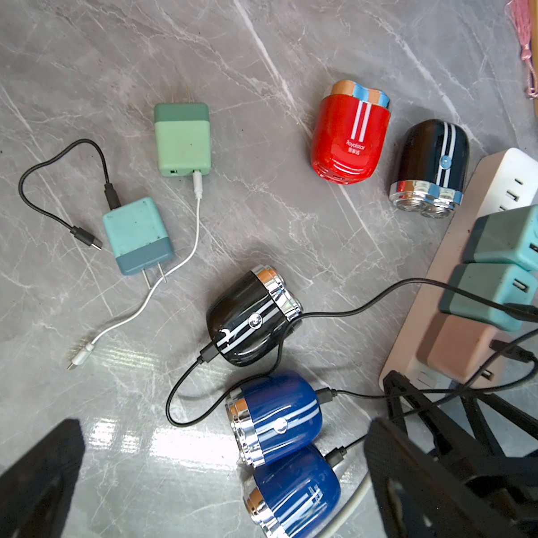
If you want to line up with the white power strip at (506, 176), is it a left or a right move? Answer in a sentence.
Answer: I'm going with right.
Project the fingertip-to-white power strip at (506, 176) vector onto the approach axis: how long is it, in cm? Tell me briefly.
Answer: 18.6 cm forward.
